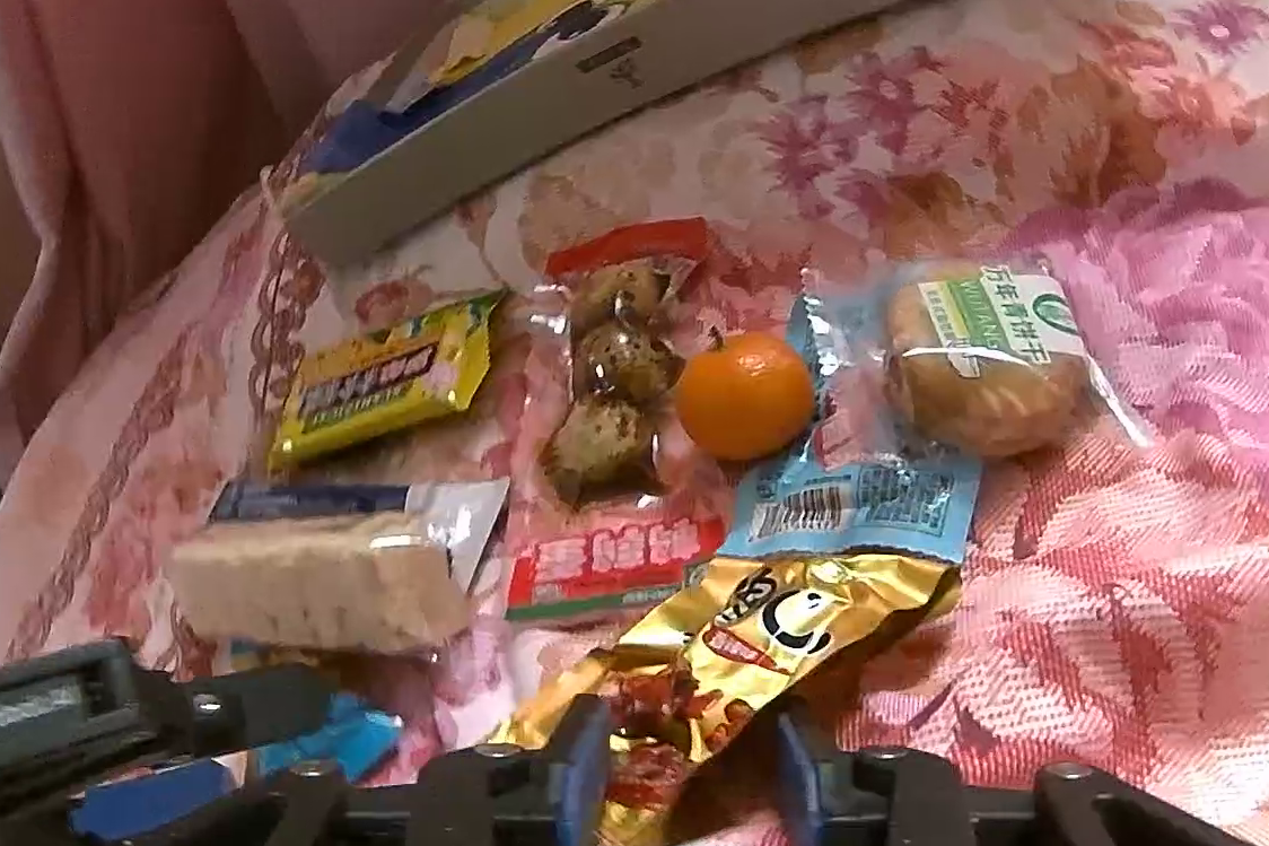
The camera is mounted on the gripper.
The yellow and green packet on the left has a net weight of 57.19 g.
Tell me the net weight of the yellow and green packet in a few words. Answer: 57.19 g
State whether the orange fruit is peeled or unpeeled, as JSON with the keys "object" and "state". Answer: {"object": "orange fruit", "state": "unpeeled"}
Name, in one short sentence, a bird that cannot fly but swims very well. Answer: A penguin cannot fly but swims very well.
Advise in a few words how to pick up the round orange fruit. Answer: Grip gently around its sides
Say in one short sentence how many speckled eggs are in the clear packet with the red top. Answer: There are three speckled eggs in the packet.
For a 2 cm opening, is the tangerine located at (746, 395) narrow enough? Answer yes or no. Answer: No.
